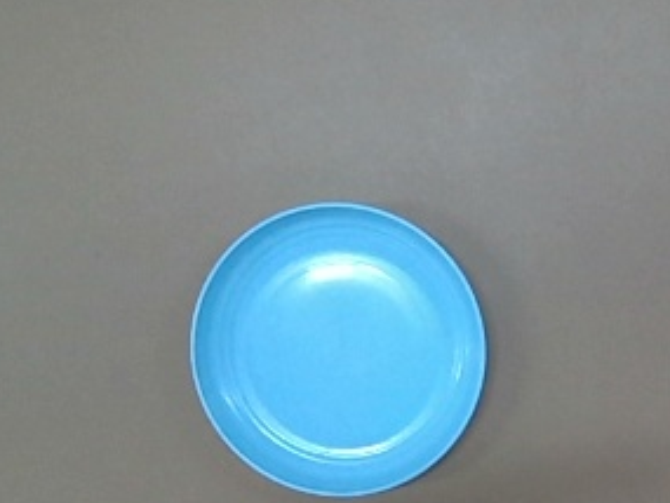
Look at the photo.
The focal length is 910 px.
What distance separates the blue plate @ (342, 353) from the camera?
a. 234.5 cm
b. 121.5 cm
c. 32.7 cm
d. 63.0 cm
d.
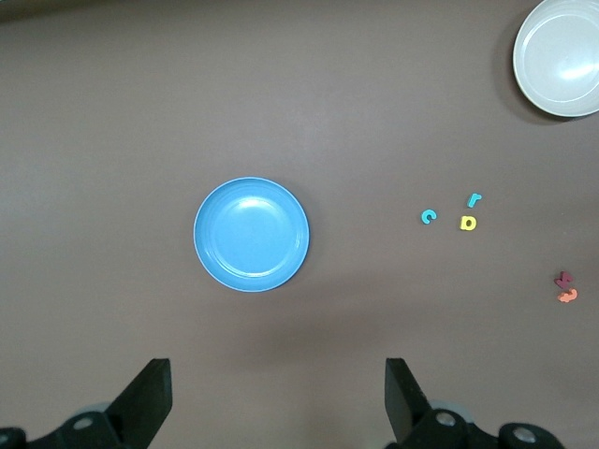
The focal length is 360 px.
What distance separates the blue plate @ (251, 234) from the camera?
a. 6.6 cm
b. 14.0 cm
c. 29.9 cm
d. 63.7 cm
d.
